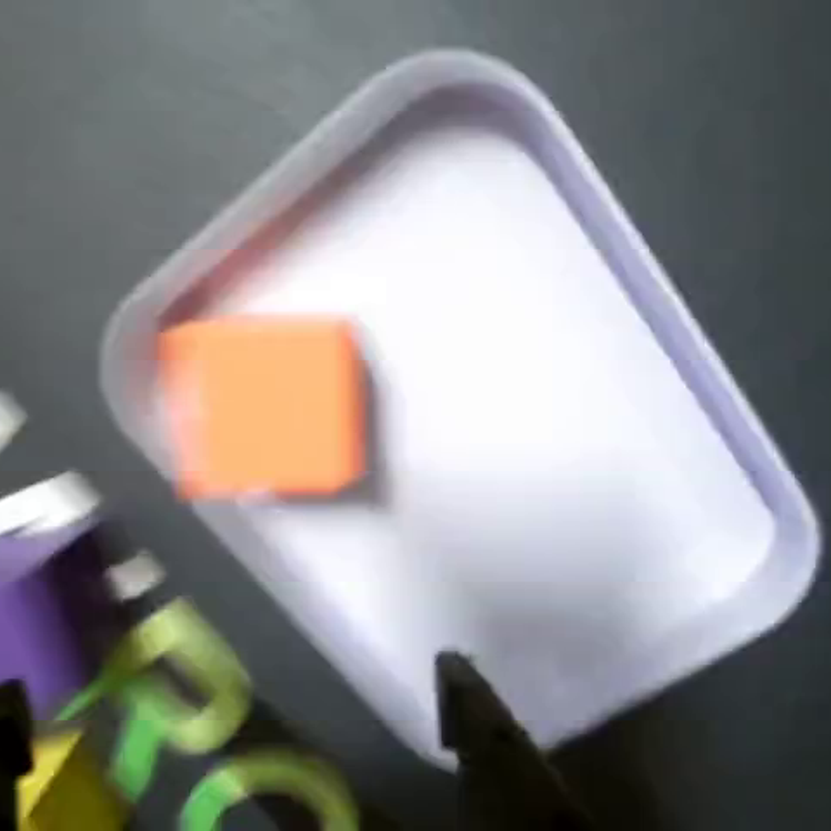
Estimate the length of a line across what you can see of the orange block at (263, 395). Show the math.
Real size ≈ 2.6 cm
Edges: (263, 315), (263, 496)
Size in the image = 496 − 315 = 181 px
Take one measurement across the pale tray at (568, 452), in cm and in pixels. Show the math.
Real size ≈ 8.8 cm
Edges: (284, 608), (664, 272)
Size in the image = √((664 − 284)² + (608 − 272)²) = 507 px
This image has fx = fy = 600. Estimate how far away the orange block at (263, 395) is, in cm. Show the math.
Distance = focal length × real size ÷ size in the image = 600 × 2.6 ÷ 181 = 8.6 cm
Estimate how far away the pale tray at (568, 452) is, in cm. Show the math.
Distance = focal length × real size ÷ size in the image = 600 × 8.8 ÷ 507 = 10.4 cm
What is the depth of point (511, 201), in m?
0.10
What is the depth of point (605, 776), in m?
0.13
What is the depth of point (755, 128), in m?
0.09
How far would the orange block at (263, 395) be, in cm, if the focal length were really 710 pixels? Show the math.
Distance = focal length × real size ÷ size in the image = 710 × 2.6 ÷ 181 = 10.2 cm
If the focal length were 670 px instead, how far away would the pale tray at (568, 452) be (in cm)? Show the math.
Distance = focal length × real size ÷ size in the image = 670 × 8.8 ÷ 507 = 11.6 cm
